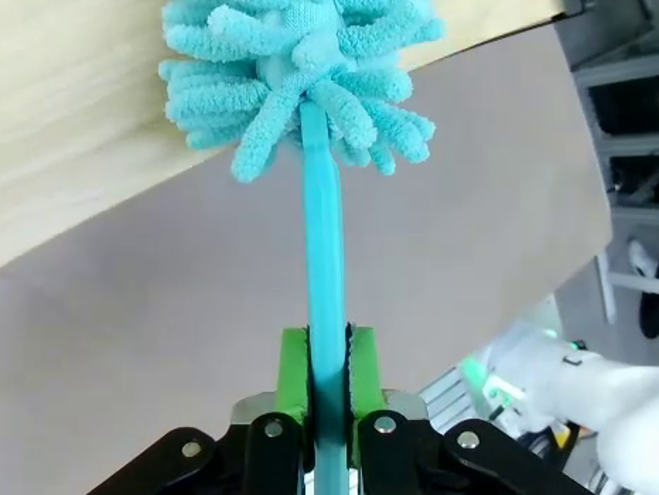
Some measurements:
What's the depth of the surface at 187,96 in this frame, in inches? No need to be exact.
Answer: about 5 inches
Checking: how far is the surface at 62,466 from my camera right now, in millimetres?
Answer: about 484 millimetres
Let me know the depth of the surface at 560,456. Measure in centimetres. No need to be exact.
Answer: about 94 centimetres
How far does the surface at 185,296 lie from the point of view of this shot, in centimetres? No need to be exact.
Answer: about 52 centimetres
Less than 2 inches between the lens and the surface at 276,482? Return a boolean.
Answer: false
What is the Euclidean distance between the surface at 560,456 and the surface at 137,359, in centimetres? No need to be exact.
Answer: about 87 centimetres
